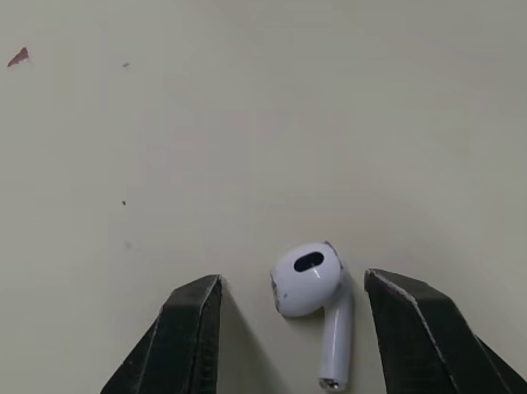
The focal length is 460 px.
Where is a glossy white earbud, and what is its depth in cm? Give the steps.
Location: (310, 278)
Edges: (292, 251), (349, 366)
Apparent span = sqrt((349 - 292)**2 + (366 - 251)**2) = 128 px
Real span ~ 2.8 cm
Distance = focal length * real span / apparent span = 460 * 2.8 / 128 = 10.1 cm
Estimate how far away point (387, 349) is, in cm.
8.3
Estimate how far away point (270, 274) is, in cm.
10.4
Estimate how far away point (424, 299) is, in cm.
7.6
